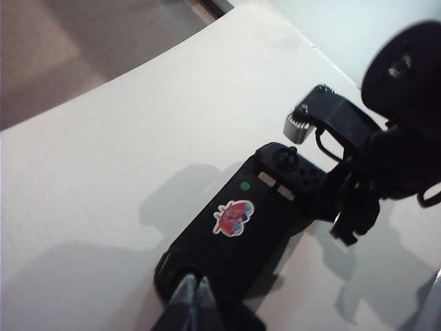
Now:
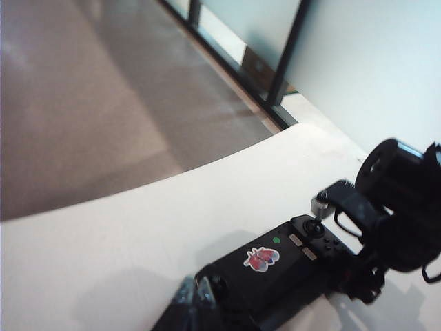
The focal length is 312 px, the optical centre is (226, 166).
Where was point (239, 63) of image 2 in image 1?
out of view
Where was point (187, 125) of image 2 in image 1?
[100, 19]
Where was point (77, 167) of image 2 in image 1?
out of view
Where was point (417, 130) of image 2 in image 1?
[365, 8]
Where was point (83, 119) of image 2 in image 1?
out of view
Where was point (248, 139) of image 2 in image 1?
[179, 32]
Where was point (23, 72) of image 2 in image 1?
out of view
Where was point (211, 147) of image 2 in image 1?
[136, 45]
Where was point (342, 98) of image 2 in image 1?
out of view
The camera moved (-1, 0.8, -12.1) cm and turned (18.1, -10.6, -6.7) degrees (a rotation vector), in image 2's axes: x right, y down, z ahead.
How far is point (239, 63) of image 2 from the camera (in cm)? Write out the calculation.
In image 1: out of view, so can't triangulate
Depth by eye ≈ 218.1 cm
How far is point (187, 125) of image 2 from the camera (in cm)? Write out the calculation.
In image 1: (100, 19)
Lens distortion: small
With the camera's turn undone = (100, 19) rotated by (-18.1, 10.6, 6.7) degrees = (181, 123)
Shift in x = 181 - 187 = -6 px, too small to triangulate
Depth by eye ≈ 173.2 cm
